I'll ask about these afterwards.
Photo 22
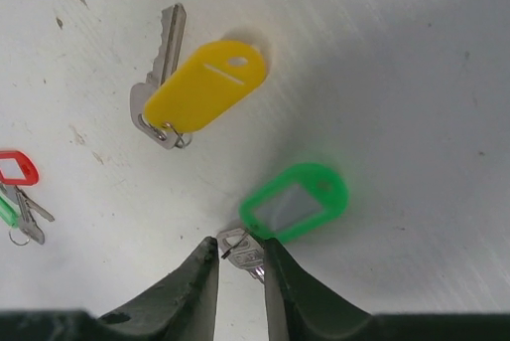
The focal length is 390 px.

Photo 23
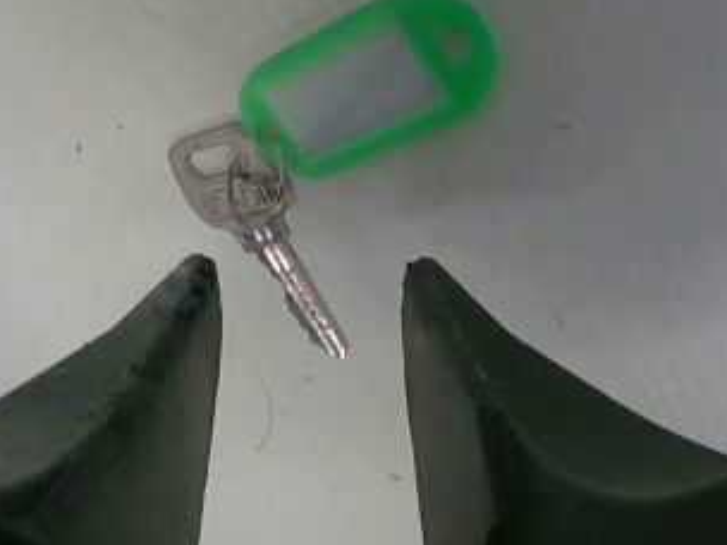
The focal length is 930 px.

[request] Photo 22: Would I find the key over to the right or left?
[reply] Left
